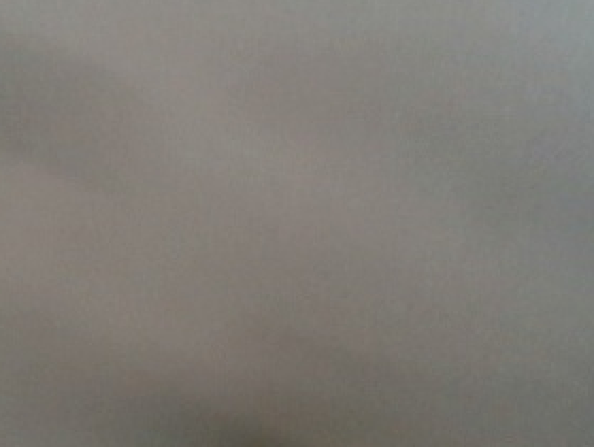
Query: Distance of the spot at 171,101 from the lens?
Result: It's about 29.1 centimeters away.
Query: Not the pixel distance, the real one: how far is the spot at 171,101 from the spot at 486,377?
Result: Best guess: 16.4 centimeters.
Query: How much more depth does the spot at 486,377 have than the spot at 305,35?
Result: The spot at 486,377 is farther by 5.4 centimeters.
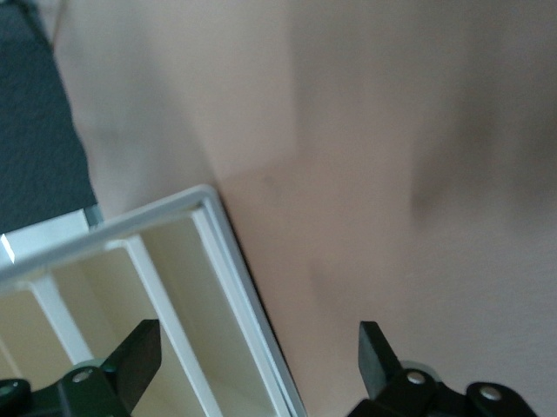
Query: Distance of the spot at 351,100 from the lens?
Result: It's about 19.1 centimeters away.
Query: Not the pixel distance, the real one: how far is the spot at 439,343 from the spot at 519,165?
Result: Best guess: 12.0 centimeters.
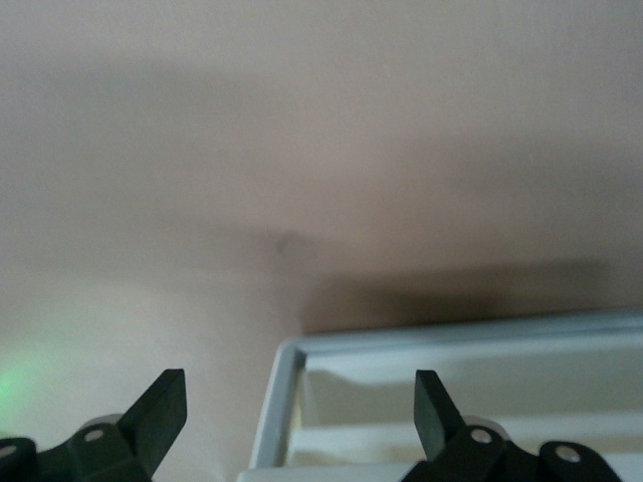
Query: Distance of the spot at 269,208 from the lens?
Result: It's about 25.2 centimeters away.
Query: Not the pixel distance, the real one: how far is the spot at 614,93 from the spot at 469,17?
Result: Best guess: 8.9 centimeters.
